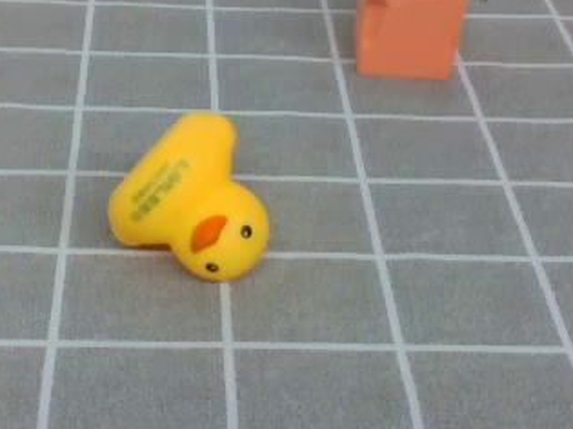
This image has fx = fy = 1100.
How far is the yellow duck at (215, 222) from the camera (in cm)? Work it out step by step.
Real size ≈ 4.5 cm
Endpoints: (146, 153), (255, 262)
Apparent size = √((255 - 146)² + (262 - 153)²) = 154 px
Distance from the camera = focal length · real size / apparent size = 1100 · 4.5 / 154 = 32.1 cm
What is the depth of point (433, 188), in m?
0.38
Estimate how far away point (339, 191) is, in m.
0.37
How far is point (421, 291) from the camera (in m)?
0.33
